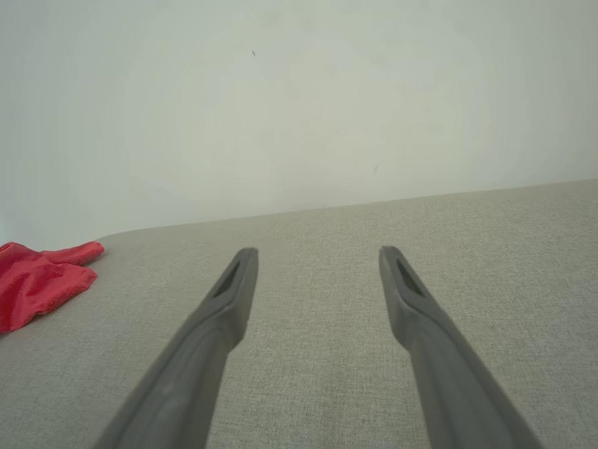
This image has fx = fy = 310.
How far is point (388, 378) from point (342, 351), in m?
0.038
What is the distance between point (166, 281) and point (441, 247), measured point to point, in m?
0.301
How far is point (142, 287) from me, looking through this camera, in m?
0.367
